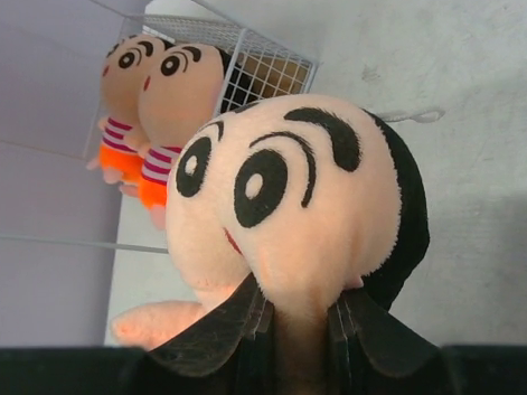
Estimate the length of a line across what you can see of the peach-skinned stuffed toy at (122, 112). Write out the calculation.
Physical size ≈ 17.5 cm
Opposite edges: (106, 181), (142, 33)
Apparent size = √((142 - 106)² + (181 - 33)²) = 152 px
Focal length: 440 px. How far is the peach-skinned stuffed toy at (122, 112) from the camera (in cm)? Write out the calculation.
Distance from the camera = focal length × physical size / apparent size = 440 × 17.5 / 152 = 50.7 cm
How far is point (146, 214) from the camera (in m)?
0.612
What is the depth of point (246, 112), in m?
0.137
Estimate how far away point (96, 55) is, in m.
0.695
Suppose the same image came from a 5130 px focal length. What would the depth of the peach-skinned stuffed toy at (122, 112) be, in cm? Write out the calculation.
Distance from the camera = focal length × physical size / apparent size = 5130 × 17.5 / 152 = 590.6 cm
